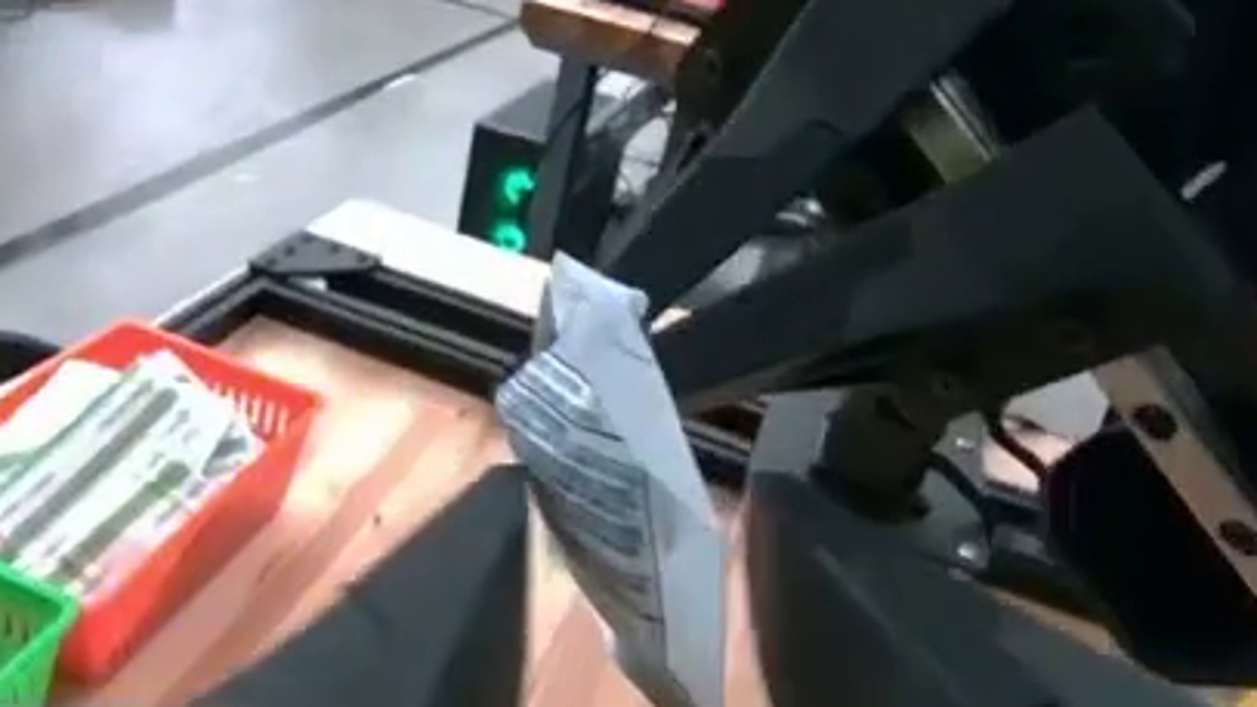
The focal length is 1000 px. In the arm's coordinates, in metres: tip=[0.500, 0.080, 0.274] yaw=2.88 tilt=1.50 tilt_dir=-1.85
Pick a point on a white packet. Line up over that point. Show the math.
White packet: at (585, 402)
Where the gripper would land: (651, 528)
Offset right in the picture ≈ -0.010 m
Offset up in the picture ≈ 0.003 m
Picture right, in the arm's axes = (cos(yaw), sin(yaw)) = (cos(2.88), sin(2.88)) = (-0.966, 0.259)
Picture up, in the arm's axes = (-sin(yaw), cos(yaw)) = (-0.259, -0.966)
Move = offset right × picture right + offset up × picture up = -0.010 × (-0.966, 0.259) + 0.003 × (-0.259, -0.966) = (0.009, -0.005) m
New position = tip + move = (0.500, 0.080) + (0.009, -0.005) = (0.509, 0.075) m
Distance to move = √(0.009² + (-0.005)²) = 0.010 m
Lined up before the move (within 0.02 m)? 0.010 < 0.02, so yes
